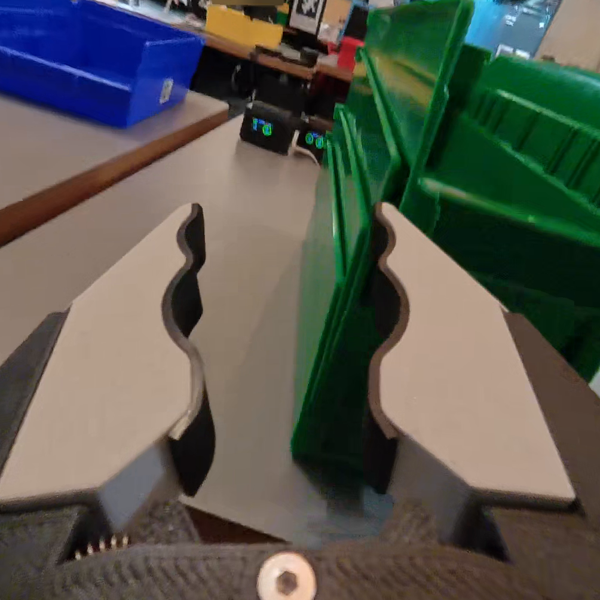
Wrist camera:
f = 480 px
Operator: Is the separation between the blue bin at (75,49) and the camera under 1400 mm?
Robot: Yes.
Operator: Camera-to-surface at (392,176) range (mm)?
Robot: 158 mm.
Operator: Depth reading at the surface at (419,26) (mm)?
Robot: 178 mm.
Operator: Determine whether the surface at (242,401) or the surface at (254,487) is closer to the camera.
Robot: The surface at (254,487).
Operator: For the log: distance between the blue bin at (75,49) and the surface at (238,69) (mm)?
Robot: 1206 mm.
